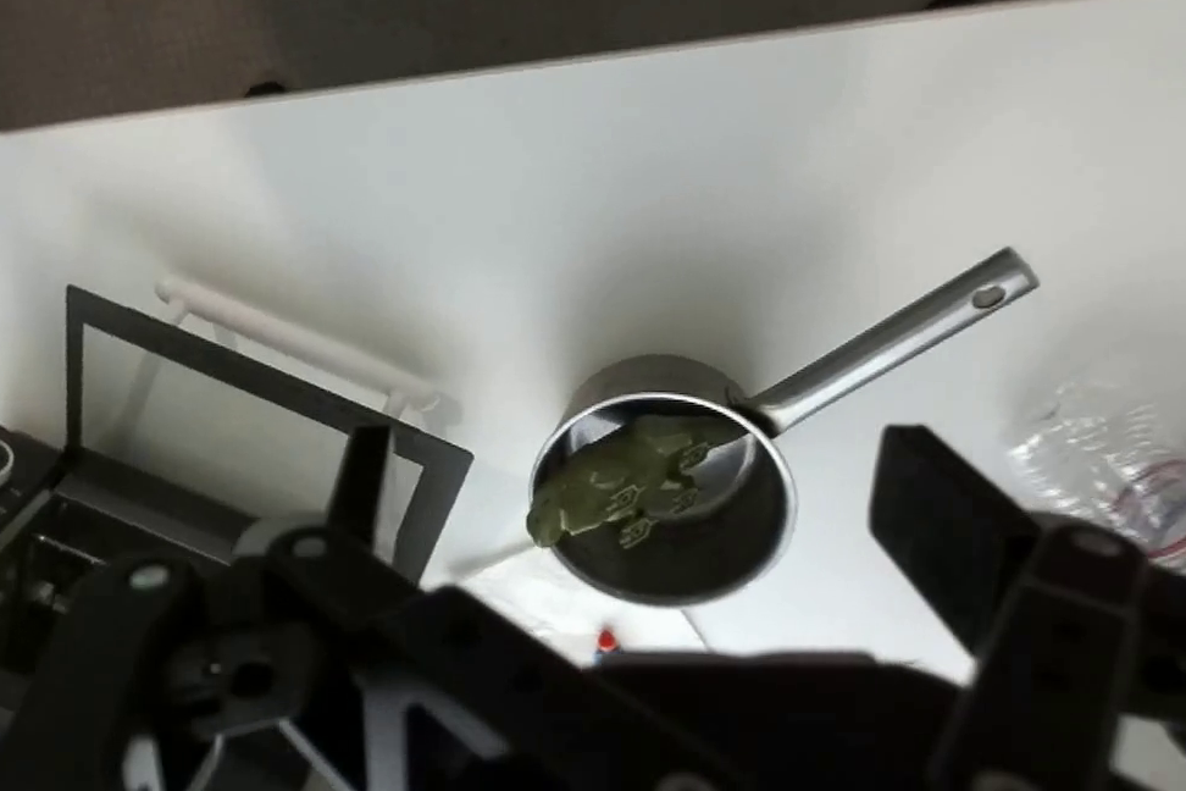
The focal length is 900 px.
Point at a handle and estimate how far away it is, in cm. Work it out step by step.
Location: (998, 280)
Opposite edges: (759, 420), (1026, 264)
Size in pixels = sqrt((1026 - 759)^2 + (420 - 264)^2) = 309 px
Actual size: about 15.0 cm
Distance = focal length * actual size / size in pixels = 900 * 15.0 / 309 = 43.7 cm
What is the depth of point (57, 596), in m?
0.699
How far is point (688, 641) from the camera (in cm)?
67.2
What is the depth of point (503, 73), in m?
0.517
